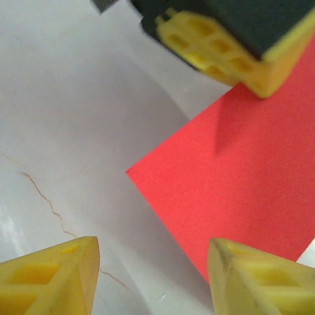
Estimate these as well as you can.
point-to-point distance point <152, 115>–the sheet at pixel <257, 165> (cm) = 8.4
distance camera to point <38, 68> (cm) = 19.6
depth diff point <313, 52> - point <209, 199> (cm) = 2.6
